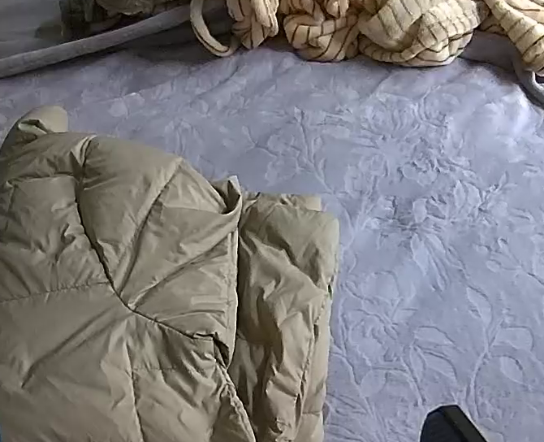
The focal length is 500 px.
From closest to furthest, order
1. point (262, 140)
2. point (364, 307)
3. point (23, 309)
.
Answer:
point (23, 309) → point (364, 307) → point (262, 140)

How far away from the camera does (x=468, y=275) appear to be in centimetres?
45.2

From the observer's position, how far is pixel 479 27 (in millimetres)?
645

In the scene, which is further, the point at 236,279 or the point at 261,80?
the point at 261,80

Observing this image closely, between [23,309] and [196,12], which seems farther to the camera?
[196,12]

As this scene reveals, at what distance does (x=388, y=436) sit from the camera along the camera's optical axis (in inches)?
14.30

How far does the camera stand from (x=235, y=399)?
30.9 cm

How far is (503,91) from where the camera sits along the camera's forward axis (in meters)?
0.627

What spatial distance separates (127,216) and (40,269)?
0.079 metres

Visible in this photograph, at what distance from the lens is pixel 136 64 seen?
0.688 meters

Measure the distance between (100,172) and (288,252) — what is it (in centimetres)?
16.8

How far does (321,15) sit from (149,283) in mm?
486

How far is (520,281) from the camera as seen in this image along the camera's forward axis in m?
0.444

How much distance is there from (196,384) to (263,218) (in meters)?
0.152

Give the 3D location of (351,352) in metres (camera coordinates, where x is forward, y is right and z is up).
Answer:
(0.409, 0.069, -0.110)

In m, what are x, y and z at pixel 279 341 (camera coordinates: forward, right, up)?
(0.332, 0.006, -0.082)

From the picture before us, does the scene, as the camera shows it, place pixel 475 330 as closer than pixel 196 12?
Yes

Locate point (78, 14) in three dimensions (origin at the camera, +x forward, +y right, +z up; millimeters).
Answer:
(695, -295, 335)

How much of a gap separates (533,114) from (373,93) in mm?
225

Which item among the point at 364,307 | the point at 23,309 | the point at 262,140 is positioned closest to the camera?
the point at 23,309

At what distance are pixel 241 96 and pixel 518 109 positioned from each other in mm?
376

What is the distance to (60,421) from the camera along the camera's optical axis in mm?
283

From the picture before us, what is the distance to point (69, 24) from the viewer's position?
2.277ft
